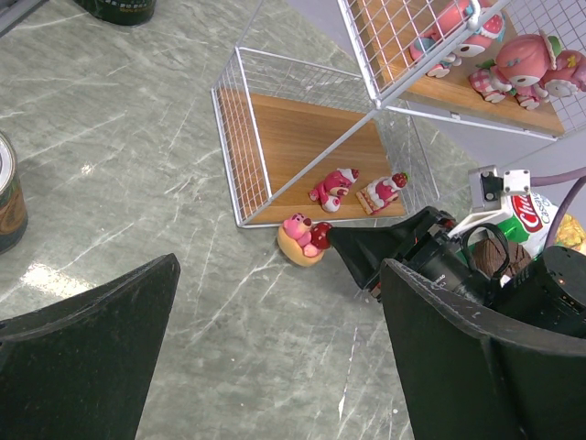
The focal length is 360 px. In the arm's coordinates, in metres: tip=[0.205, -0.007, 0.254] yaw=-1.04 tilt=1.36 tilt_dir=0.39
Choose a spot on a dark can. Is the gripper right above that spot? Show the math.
Dark can: at (15, 203)
Where the gripper would land: (145, 332)
Gap right in the image: about -0.119 m
Gap up in the image: about 0.071 m
Image right, in the arm's axes = (cos(yaw), sin(yaw)) = (cos(-1.04), sin(-1.04)) = (0.506, -0.862)
Image up, in the arm's axes = (-sin(yaw), cos(yaw)) = (0.862, 0.506)
Move = gap right * image right + gap up * image up = -0.119 * (0.506, -0.862) + 0.071 * (0.862, 0.506) = (0.001, 0.139) m
New position = tip + move = (0.205, -0.007) + (0.001, 0.139) = (0.206, 0.132) m
Length of the move = sqrt(0.001^2 + 0.139^2) = 0.139 m
Lined up (within 0.02 m)? 0.139 >= 0.02, so no
